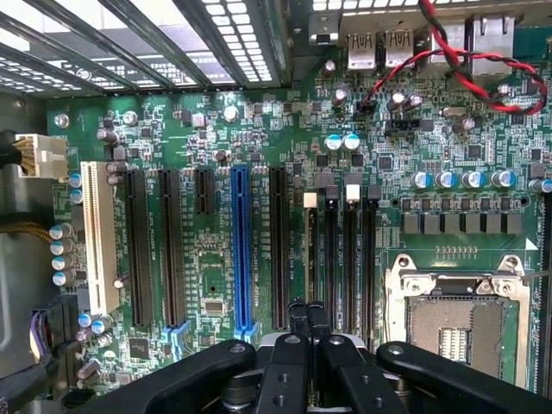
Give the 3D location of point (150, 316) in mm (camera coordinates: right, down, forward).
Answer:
(-73, 62, 199)

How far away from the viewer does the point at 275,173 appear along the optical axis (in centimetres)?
17.8

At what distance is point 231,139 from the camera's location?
188 millimetres

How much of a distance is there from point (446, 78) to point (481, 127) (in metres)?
0.032

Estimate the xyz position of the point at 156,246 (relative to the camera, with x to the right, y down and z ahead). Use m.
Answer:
(-0.069, 0.021, 0.197)

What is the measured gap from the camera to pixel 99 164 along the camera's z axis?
18.3 cm

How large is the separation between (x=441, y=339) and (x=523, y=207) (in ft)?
0.273

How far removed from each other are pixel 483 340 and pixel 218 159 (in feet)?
0.576

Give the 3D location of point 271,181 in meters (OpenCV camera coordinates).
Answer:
(-0.002, -0.015, 0.180)

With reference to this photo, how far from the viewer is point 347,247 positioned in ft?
0.607

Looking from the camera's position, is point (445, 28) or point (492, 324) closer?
point (445, 28)

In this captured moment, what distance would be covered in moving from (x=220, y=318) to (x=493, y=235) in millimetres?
158

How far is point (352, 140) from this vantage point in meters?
0.174

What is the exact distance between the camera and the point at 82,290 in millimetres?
200

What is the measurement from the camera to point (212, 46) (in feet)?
0.414

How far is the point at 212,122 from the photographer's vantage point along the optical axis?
18.9 cm

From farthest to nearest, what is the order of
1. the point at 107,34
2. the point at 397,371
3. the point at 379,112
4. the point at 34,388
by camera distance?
the point at 379,112
the point at 34,388
the point at 107,34
the point at 397,371

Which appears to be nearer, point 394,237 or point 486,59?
point 486,59

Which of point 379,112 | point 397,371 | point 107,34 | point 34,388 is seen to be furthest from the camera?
point 379,112

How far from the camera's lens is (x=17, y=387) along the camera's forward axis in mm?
141

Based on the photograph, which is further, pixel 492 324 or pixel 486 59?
pixel 492 324

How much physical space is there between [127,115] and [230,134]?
0.196ft

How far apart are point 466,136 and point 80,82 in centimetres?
20.0
